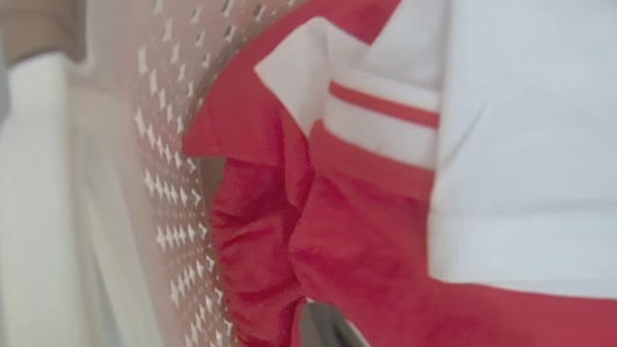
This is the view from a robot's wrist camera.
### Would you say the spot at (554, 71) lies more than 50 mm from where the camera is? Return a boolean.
True

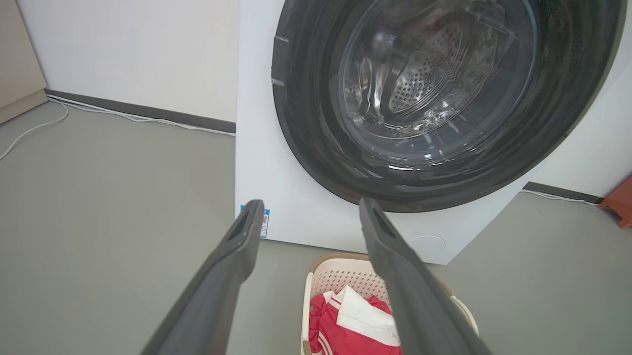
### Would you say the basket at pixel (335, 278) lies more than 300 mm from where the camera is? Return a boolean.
True

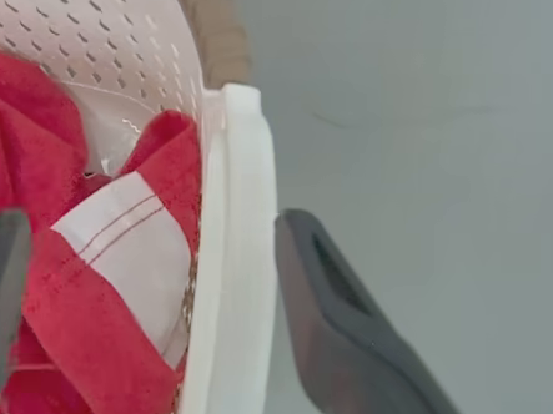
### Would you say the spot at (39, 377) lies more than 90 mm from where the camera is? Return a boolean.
True

